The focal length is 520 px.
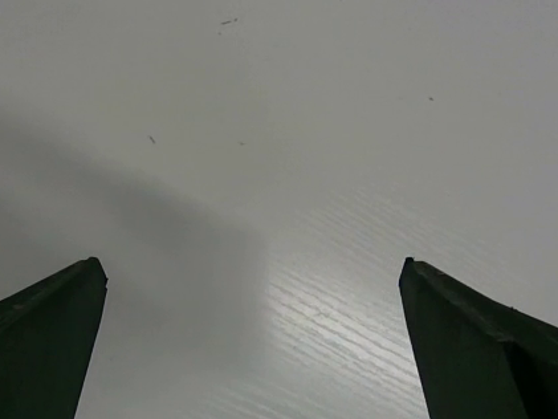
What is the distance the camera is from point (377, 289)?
26.9 cm

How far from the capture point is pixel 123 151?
0.822 feet

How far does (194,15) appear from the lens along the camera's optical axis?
0.865ft

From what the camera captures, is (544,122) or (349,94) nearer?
(349,94)

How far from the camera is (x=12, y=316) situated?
10.1 centimetres

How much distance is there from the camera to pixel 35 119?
244 millimetres

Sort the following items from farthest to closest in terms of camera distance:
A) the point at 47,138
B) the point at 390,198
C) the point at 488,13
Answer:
the point at 488,13 > the point at 390,198 > the point at 47,138

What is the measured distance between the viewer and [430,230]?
277 mm

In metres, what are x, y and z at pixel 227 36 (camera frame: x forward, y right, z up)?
(0.266, -0.027, 0.089)

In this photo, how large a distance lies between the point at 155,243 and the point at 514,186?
197mm

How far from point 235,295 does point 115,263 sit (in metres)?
0.059

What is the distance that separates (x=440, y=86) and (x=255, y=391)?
18.9 centimetres

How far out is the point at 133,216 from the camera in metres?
0.248

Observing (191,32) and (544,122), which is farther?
(544,122)

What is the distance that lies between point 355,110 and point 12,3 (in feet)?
0.584

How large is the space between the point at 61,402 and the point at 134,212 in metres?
0.137

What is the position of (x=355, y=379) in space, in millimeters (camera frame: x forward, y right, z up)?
(262, 39, -86)

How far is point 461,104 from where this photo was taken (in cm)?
28.8

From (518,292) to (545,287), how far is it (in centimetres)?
1.7

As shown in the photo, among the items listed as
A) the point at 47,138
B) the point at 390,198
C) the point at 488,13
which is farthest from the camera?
the point at 488,13

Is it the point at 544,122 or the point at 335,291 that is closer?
the point at 335,291

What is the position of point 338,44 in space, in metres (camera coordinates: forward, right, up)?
(0.277, 0.032, 0.088)

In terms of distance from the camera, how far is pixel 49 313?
11.5 cm
